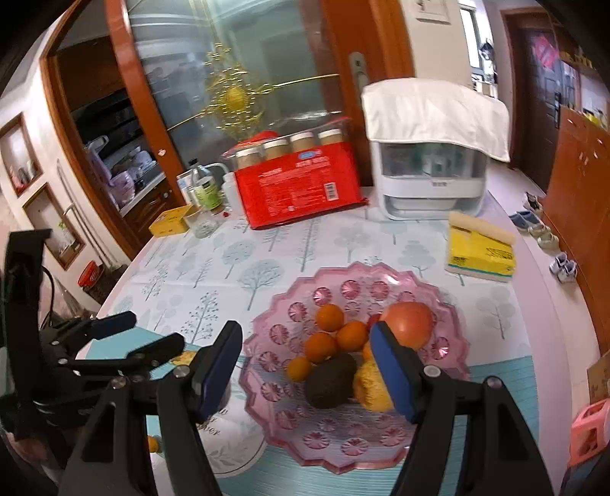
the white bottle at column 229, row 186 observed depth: 610 mm.
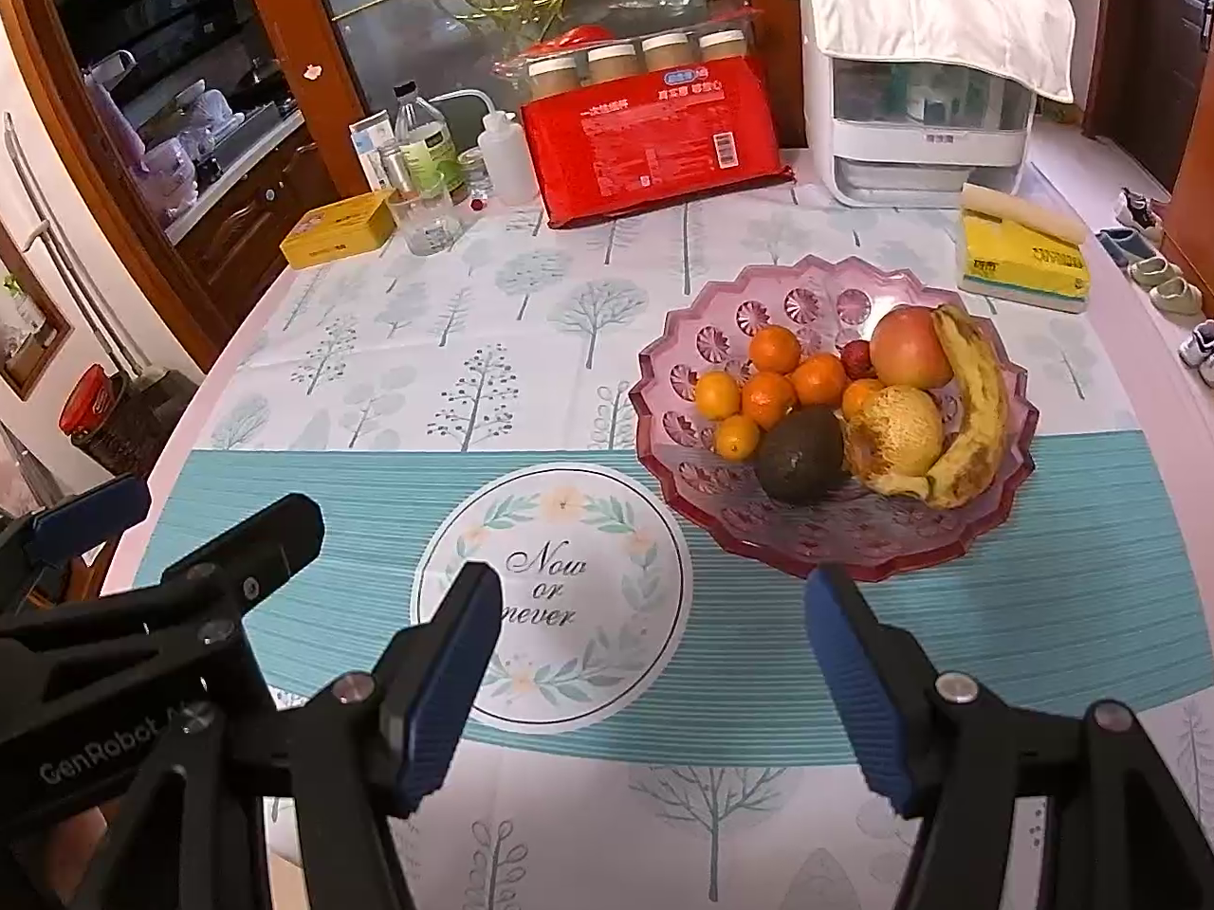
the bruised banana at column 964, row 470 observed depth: 306 mm.
